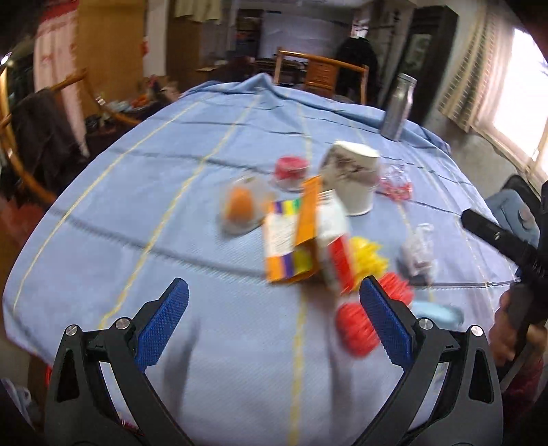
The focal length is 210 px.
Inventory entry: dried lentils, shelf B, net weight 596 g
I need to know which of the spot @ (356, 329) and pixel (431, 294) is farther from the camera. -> pixel (431, 294)
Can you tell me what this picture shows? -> A gripper with blue-padded fingers reaches over a table covered in a striped cloth, with a group of colourful small items and packages on it and wooden chairs around it.
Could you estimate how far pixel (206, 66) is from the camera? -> approx. 1.909 m
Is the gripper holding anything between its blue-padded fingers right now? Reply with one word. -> No
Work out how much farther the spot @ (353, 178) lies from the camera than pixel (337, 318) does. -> approx. 0.073 m
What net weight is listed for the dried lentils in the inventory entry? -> 596 g
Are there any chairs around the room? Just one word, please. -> Yes
